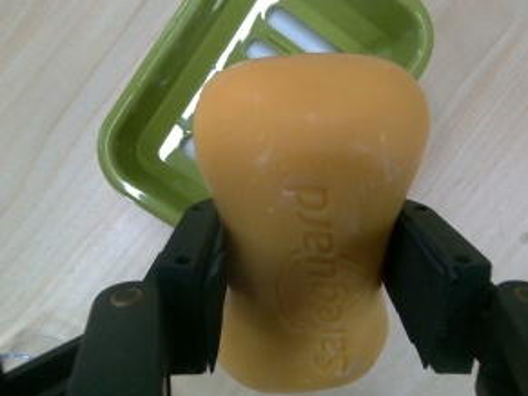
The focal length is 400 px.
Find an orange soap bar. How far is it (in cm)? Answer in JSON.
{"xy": [312, 120], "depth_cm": 7.1}
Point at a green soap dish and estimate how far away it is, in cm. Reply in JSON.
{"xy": [238, 22], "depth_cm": 17.2}
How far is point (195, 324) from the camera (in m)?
0.072
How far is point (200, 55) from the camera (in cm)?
17.0
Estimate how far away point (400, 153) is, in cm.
7.6
